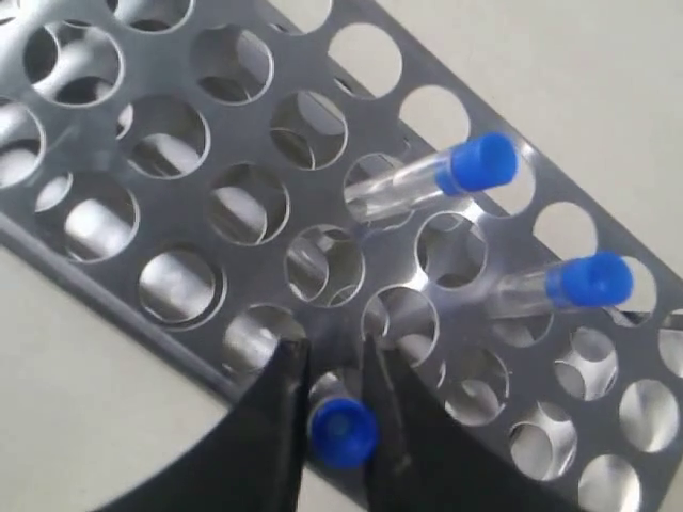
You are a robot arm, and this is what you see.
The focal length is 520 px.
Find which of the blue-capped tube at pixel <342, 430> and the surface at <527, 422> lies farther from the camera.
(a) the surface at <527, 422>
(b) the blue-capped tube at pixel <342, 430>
(a)
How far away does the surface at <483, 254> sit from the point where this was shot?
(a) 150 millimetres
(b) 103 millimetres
(a)
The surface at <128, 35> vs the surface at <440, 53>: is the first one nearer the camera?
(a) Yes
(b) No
(a)
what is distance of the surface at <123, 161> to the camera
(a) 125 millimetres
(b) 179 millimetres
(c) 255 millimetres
(a)
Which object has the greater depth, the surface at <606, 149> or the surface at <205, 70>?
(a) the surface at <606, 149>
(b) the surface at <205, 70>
(a)
